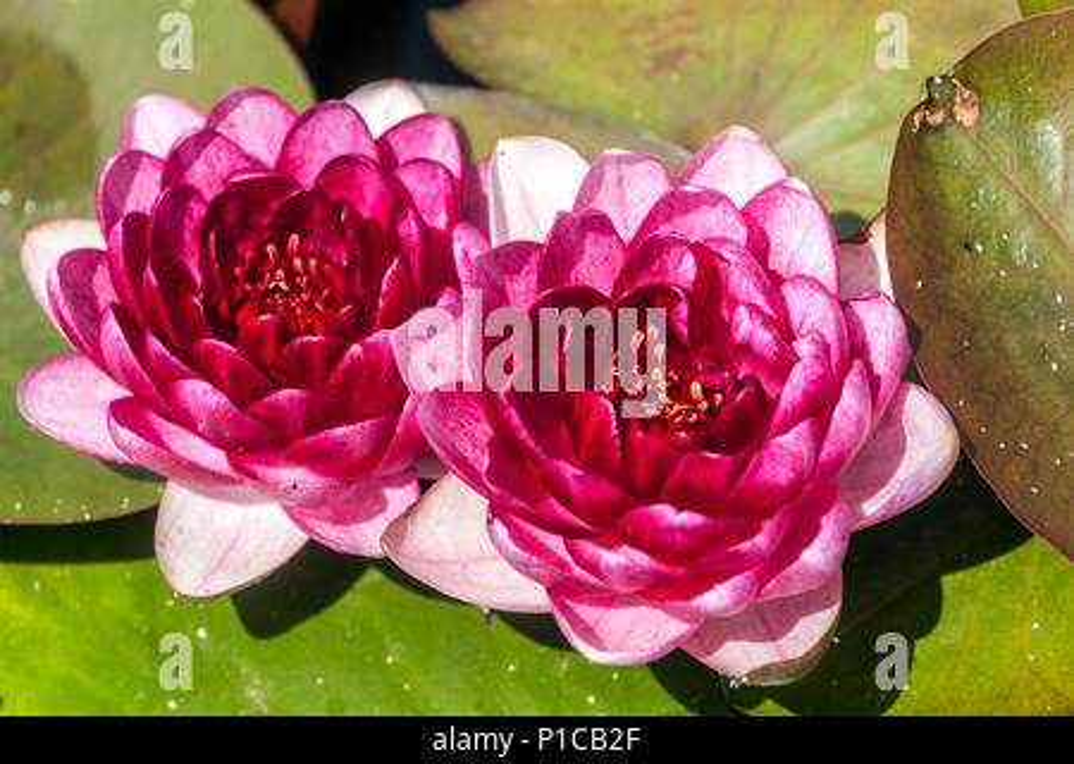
**is the point at (142, 225) closer than 80 centimetres to the camera
(yes/no)**
yes

**What is the distance between the camera and the point at (184, 266)? (Unit: centimeters)**
33.6

**I need the actual distance from the pink water lily flower at (714, 438) to the dark red flower core at (287, 290), not the on-screen one. (Unit: centimeters)**
9.7

**Need depth of the dark red flower core at (287, 290) from the camera. (Unit: centimeters)**
33.8

**Please determine how far apart the pale pink outer petal at (459, 550) and the flower center at (681, 399) are. (Unit: centimeters)**
5.6

**Tell me how far into the scene the flower center at (681, 399) sits, measured from the camera. (Unit: centimeters)**
32.9

**How far into the scene is the pale pink outer petal at (459, 550), counting from the camera? (Unit: centimeters)**
32.4

**Can you tell how far the pink water lily flower at (714, 438) is from the camera? (Unit: centimeters)**
32.0

